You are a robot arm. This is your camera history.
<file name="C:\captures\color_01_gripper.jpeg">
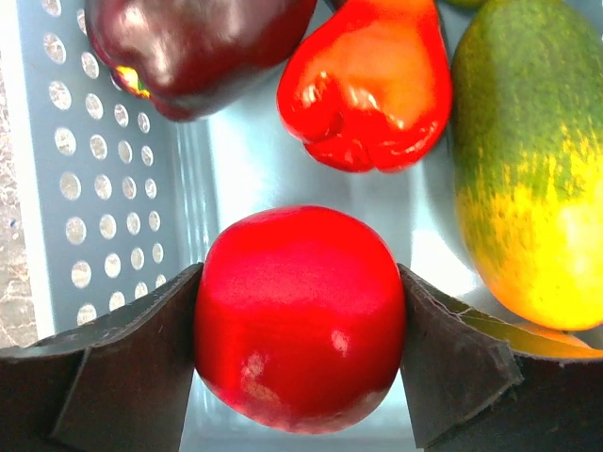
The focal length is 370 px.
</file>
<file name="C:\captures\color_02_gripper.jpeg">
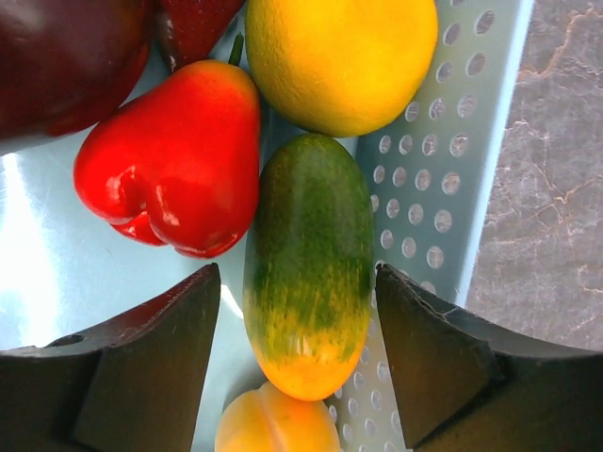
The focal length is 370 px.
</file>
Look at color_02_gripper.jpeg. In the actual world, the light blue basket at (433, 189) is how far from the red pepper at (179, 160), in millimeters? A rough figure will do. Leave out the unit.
98
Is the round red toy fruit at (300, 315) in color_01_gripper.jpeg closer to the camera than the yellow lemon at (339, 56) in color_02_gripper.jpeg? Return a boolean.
True
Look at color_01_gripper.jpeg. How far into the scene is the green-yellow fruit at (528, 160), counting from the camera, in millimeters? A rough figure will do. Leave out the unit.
113
